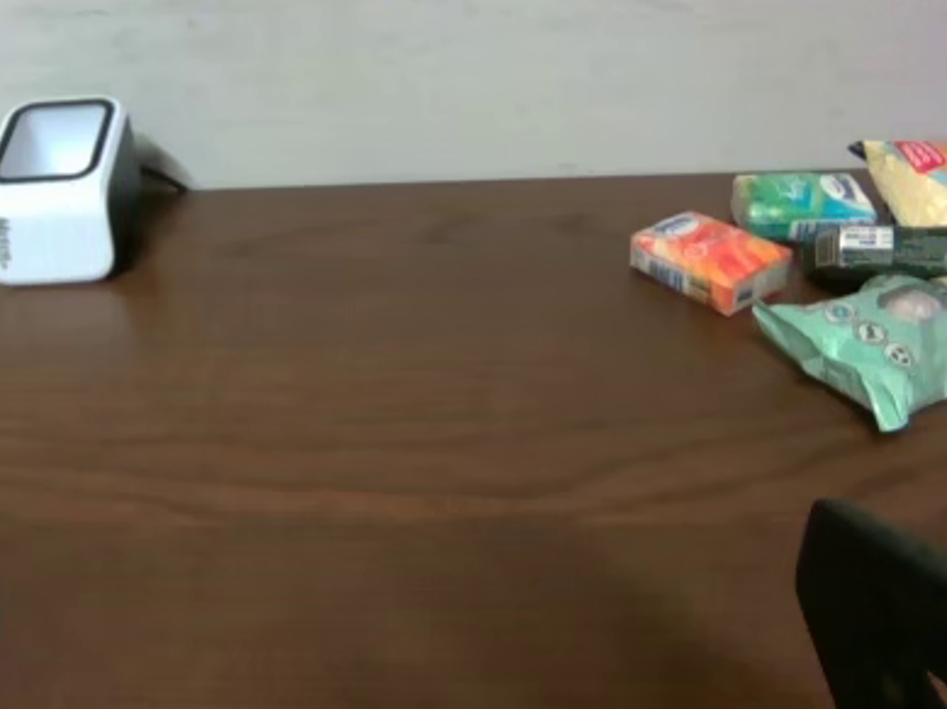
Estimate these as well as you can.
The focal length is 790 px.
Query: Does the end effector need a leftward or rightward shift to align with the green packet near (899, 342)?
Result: right
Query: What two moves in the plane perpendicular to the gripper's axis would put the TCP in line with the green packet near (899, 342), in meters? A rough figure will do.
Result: 0.23 m to the right, then 0.09 m down
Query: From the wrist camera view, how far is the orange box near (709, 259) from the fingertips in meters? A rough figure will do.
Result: 0.38 m
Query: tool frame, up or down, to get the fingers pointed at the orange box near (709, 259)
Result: down
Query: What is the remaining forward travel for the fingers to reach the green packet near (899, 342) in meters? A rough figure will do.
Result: 0.24 m
